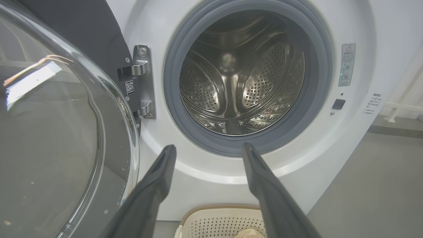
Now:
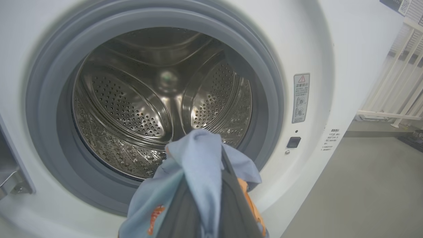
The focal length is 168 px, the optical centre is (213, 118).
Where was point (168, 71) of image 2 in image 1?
[229, 53]
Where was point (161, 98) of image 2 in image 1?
[221, 76]
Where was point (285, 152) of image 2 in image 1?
[330, 113]
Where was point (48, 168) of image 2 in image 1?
[169, 100]
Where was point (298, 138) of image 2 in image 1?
[343, 101]
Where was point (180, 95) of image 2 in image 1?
[236, 75]
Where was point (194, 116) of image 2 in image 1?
[246, 95]
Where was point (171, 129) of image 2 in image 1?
[225, 105]
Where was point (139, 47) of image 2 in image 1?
[209, 33]
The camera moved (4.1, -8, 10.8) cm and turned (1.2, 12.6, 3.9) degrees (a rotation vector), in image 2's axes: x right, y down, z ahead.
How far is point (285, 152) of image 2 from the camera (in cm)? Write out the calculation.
Same point in image 1: (330, 113)
Lens distortion: small
Without the rotation = (330, 113) rotated by (-1.2, -12.6, -3.9) degrees = (281, 111)
Disparity in y = 111 - 152 = -41 px
Pixels from centre = 111 - 118 = -7 px
Depth = (focal length × move down - pixels from centre × move ahead) / disparity = (168 × (-8) - (-7) × 10.8) / (-41) = (-1344 - (-75.6)) / (-41) = -1268.4 / (-41) = 30.9 cm
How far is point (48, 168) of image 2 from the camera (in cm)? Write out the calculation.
Same point in image 1: (169, 100)
Lens distortion: too large to triangulate
Depth by eye ≈ 19.1 cm
